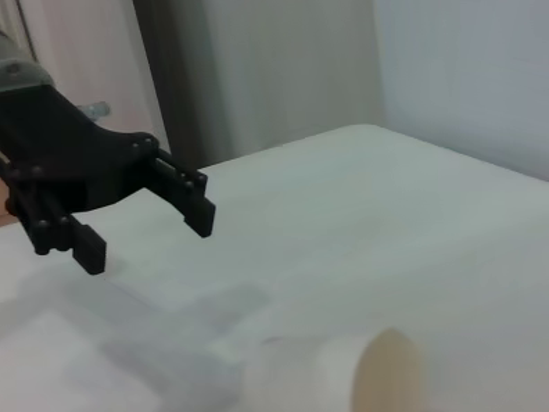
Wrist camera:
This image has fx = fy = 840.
Q: which one is more distant pixel (x=117, y=187) or pixel (x=445, y=65)
A: pixel (x=445, y=65)
Q: which one is more distant pixel (x=316, y=207) or pixel (x=269, y=391)
A: pixel (x=316, y=207)
Q: which one is more distant pixel (x=304, y=115) or pixel (x=314, y=201)
A: pixel (x=304, y=115)
